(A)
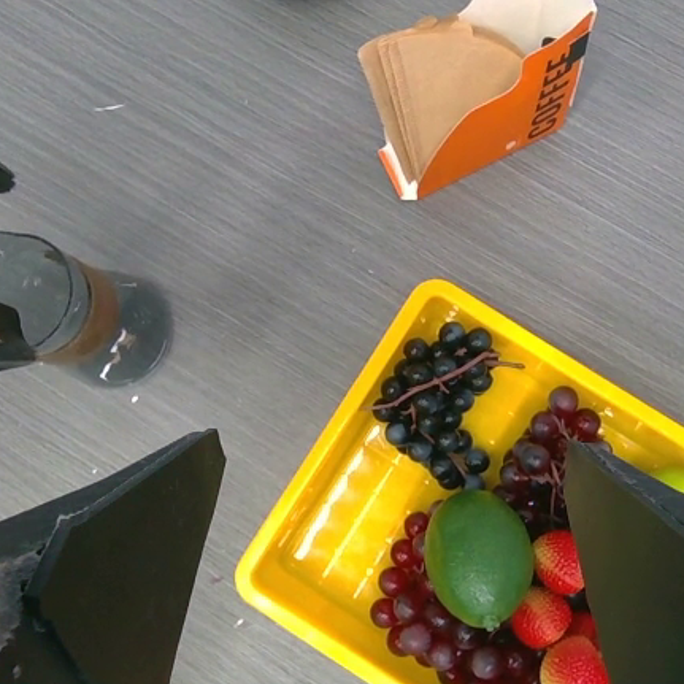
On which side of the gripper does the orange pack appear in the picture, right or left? right
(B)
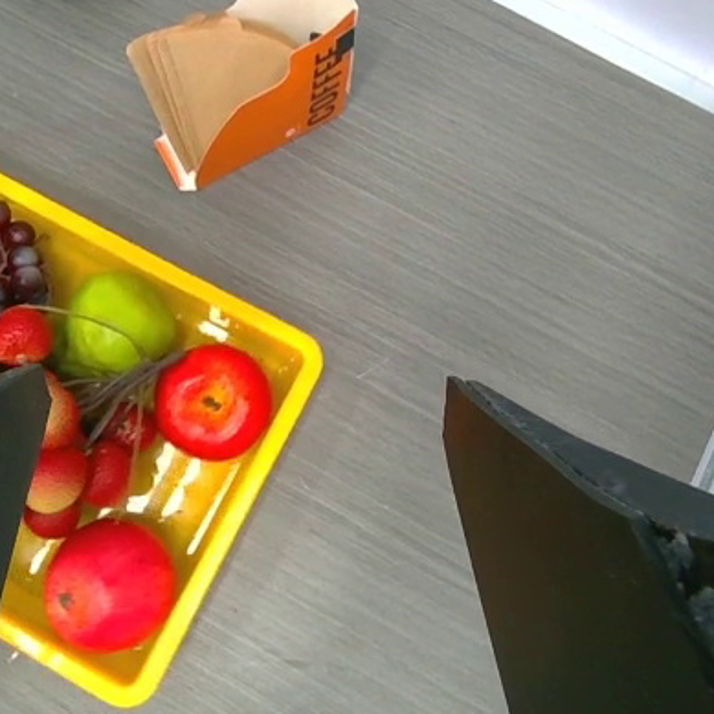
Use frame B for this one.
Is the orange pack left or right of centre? left
